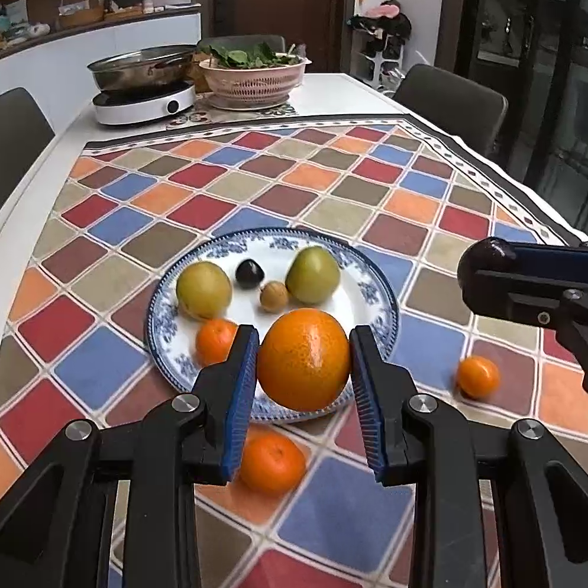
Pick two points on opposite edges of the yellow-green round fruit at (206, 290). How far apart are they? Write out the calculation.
Physical size ~ 4.7 cm
Opposite edges: (175, 290), (232, 290)
Size in the image = 232 - 175 = 57 px
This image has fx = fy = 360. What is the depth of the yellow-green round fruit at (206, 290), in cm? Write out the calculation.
Depth = focal length * physical size / size in the image = 360 * 4.7 / 57 = 29.7 cm
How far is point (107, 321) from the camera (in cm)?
29.8
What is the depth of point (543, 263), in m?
0.136
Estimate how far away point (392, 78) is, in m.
1.949
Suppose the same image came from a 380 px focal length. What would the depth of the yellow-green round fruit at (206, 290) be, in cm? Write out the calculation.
Depth = focal length * physical size / size in the image = 380 * 4.7 / 57 = 31.3 cm
